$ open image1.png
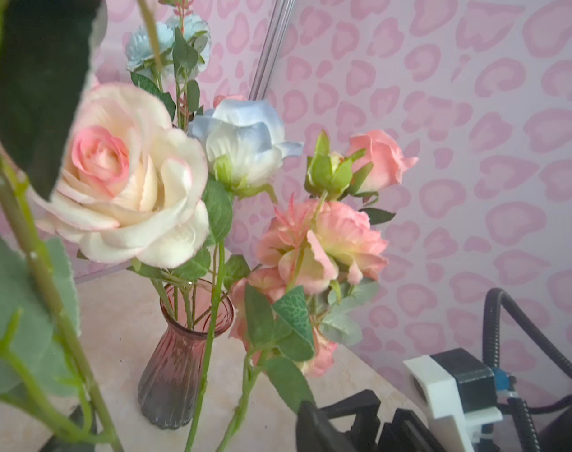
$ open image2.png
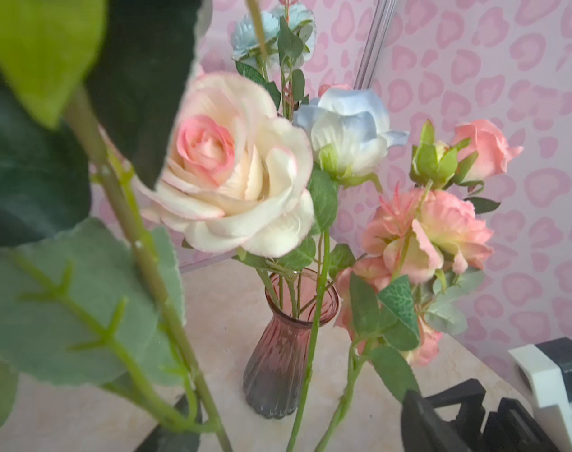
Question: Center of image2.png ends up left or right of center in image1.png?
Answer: left

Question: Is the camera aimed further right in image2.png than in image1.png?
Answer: no

